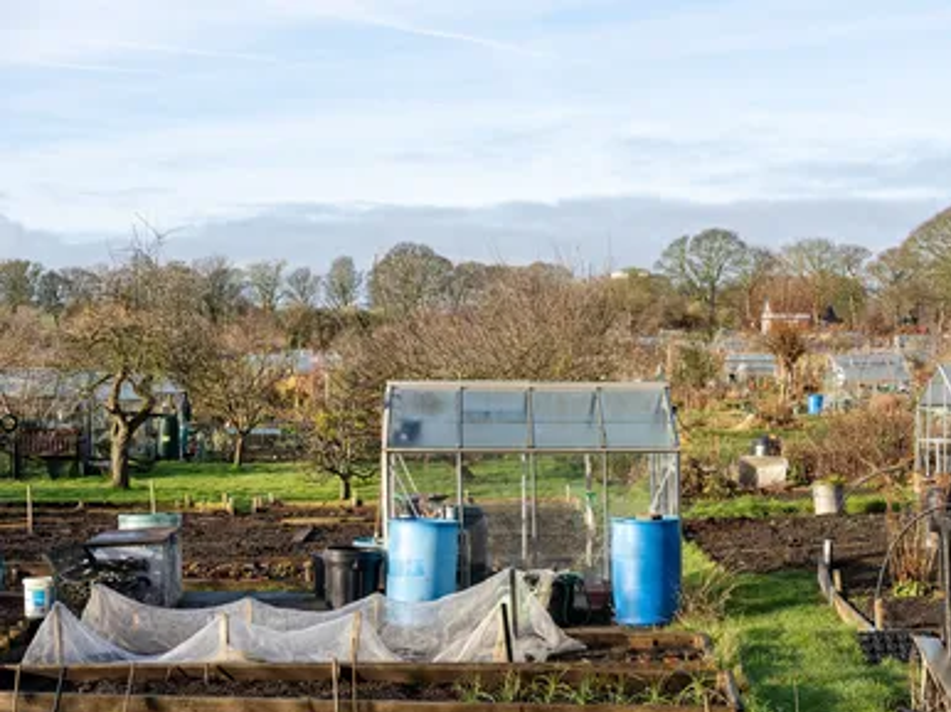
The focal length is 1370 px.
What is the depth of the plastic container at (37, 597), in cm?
1177.3
